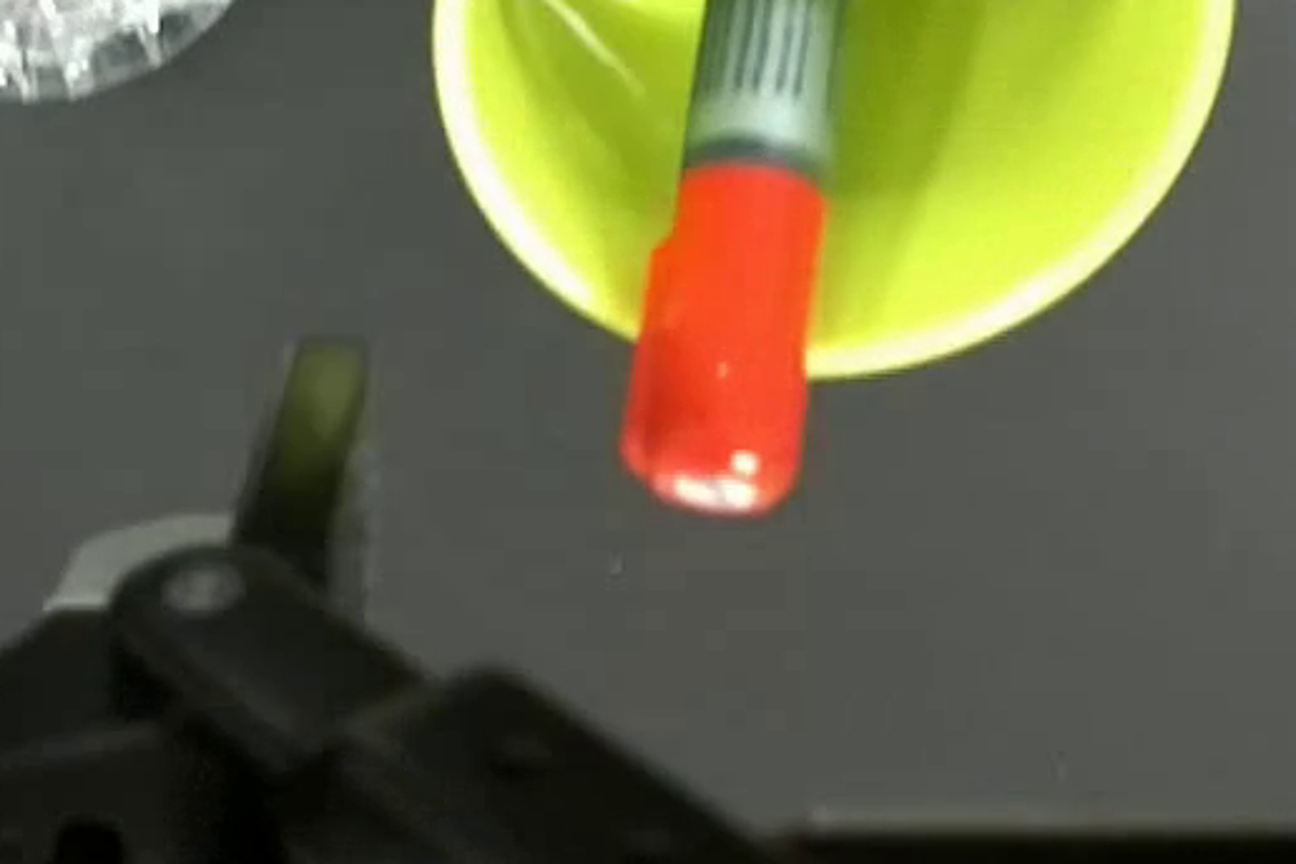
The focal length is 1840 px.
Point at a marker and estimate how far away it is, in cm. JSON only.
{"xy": [719, 330], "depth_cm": 19.8}
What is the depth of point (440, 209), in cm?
32.2
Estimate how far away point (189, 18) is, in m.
0.282
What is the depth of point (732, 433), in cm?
19.2
